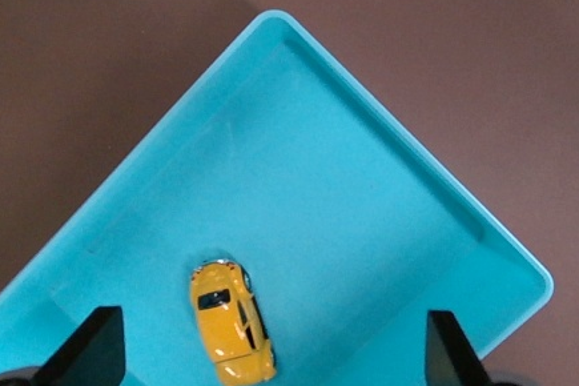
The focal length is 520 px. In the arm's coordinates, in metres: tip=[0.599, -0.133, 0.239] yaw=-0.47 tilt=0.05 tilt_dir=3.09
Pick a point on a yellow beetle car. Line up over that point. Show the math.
Yellow beetle car: at (234, 337)
Where the gripper would land: (310, 167)
Error right in the picture ~ -0.058 m
Error up in the picture ~ -0.126 m
Picture right, in the arm's axes = (cos(yaw), sin(yaw)) = (cos(-0.47), sin(-0.47)) = (0.892, -0.453)
Picture up, in the arm's axes = (-sin(yaw), cos(yaw)) = (0.453, 0.892)
Move = error right * picture right + error up * picture up = -0.058 * (0.892, -0.453) + (-0.126) * (0.453, 0.892) = (-0.109, -0.086) m
New position = tip + move = (0.599, -0.133) + (-0.109, -0.086) = (0.490, -0.219) m
Distance to move = sqrt((-0.109)**2 + (-0.086)**2) = 0.139 m
Lined up to begin with (within 0.02 m)? 0.139 >= 0.02, so no
